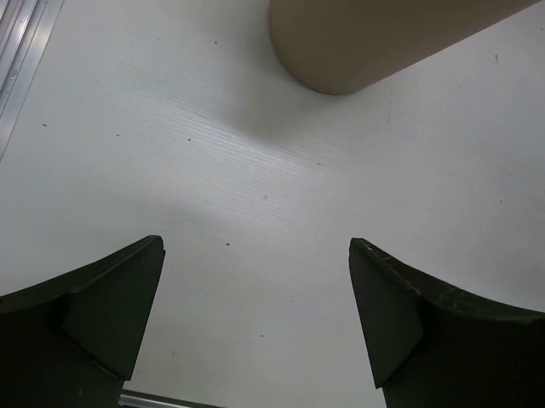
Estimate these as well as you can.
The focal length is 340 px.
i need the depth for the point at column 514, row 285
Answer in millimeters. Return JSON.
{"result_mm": 468}
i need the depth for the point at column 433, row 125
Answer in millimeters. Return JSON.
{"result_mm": 431}
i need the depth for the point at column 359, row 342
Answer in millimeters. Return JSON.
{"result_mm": 408}
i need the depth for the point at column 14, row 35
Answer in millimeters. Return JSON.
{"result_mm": 318}
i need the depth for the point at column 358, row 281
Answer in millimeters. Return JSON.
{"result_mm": 138}
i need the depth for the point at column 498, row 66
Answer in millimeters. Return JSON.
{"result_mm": 457}
